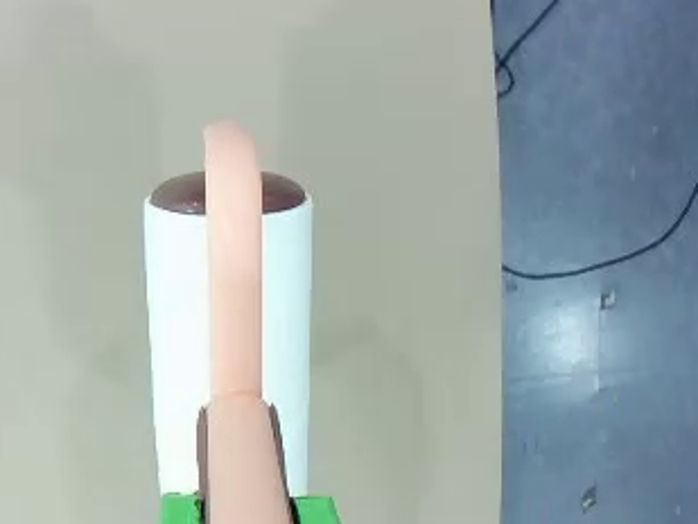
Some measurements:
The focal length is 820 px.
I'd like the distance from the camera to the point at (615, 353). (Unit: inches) I'd say 45.2 in.
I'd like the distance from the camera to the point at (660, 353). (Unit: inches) I'd say 45.3 in.
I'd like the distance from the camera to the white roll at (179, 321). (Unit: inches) I'd say 7.4 in.
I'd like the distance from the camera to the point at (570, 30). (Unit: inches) I'd say 42.7 in.
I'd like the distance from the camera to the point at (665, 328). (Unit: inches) I'd say 45.2 in.
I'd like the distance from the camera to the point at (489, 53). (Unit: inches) I'd say 12.8 in.
